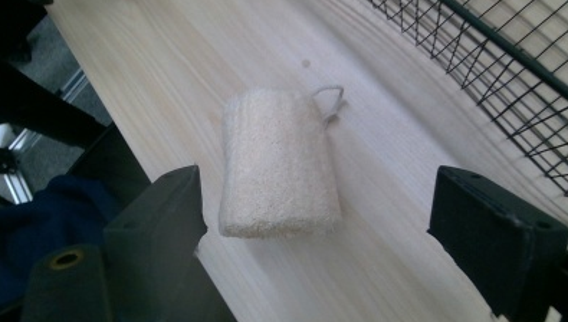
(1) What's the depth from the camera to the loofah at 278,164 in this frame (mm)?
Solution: Its depth is about 153 mm.
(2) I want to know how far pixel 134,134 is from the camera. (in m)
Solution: 0.27 m or so.
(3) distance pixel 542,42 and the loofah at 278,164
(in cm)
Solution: The distance is about 17 cm.
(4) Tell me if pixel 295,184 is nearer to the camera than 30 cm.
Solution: yes
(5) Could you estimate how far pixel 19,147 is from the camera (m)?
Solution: Depth: 1.31 m.
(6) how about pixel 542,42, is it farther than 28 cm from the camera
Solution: no
